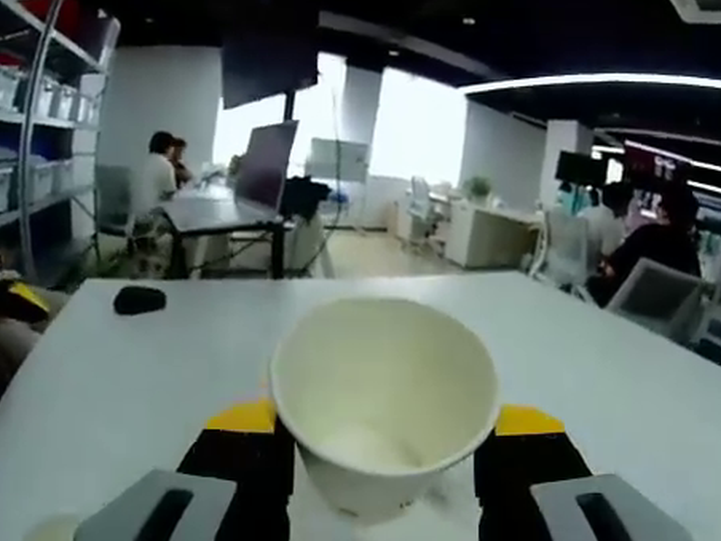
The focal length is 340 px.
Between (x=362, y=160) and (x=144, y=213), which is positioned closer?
(x=144, y=213)

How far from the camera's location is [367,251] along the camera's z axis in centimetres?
422.2

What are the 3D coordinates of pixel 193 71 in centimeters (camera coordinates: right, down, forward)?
(-236.6, -270.6, 366.8)

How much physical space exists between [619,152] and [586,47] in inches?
165.44

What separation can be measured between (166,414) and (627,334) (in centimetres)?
87.7

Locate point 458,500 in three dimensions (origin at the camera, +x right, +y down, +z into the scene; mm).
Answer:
(84, 209, 244)

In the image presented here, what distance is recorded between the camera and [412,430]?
5.17 inches

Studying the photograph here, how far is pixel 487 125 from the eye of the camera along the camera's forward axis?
5661 mm

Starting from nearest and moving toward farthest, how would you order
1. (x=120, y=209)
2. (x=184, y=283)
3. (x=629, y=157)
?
(x=184, y=283) → (x=629, y=157) → (x=120, y=209)

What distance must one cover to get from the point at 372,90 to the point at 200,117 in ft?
8.797

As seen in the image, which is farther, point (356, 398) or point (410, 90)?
point (410, 90)

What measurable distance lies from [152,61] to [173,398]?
5.074m

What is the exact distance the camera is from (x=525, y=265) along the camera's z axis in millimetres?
4042

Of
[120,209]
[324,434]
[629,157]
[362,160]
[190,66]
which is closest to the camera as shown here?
[324,434]

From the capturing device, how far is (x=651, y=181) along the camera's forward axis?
191.3 cm

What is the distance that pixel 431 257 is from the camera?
4.227 m

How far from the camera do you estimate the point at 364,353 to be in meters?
0.134

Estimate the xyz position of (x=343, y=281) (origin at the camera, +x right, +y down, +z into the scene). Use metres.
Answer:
(-0.038, 0.026, 0.778)

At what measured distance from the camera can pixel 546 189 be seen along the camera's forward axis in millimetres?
6201

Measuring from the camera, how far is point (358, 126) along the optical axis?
4.916 m

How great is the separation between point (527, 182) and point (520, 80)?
2.926 metres

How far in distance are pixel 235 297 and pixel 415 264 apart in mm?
3407
